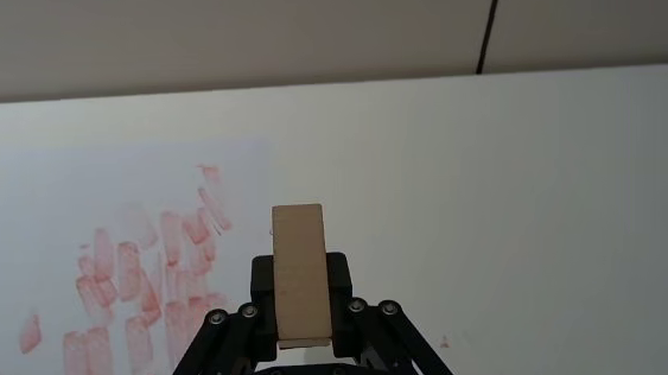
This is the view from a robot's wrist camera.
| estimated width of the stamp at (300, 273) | 1.9 cm. |
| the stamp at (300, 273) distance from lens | 16.2 cm. |
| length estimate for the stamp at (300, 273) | 4.8 cm. |
